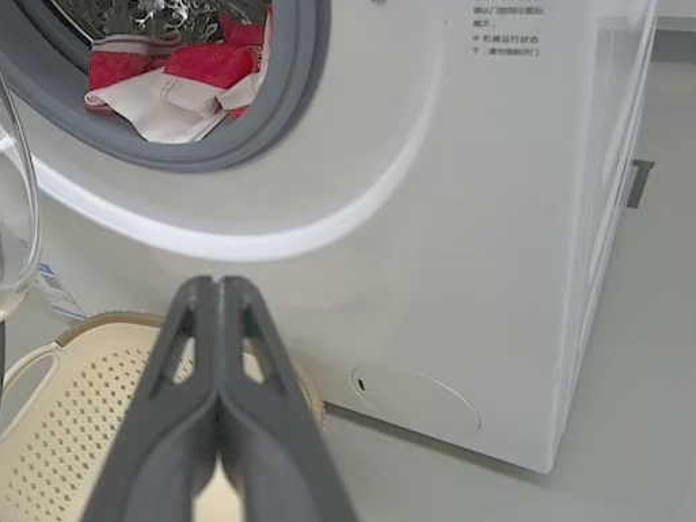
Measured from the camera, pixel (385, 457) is 62.4 centimetres away.
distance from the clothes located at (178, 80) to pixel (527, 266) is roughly 27.6 centimetres
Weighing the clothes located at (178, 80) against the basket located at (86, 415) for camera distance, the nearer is the clothes.
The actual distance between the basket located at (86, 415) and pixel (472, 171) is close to 44.6 centimetres.
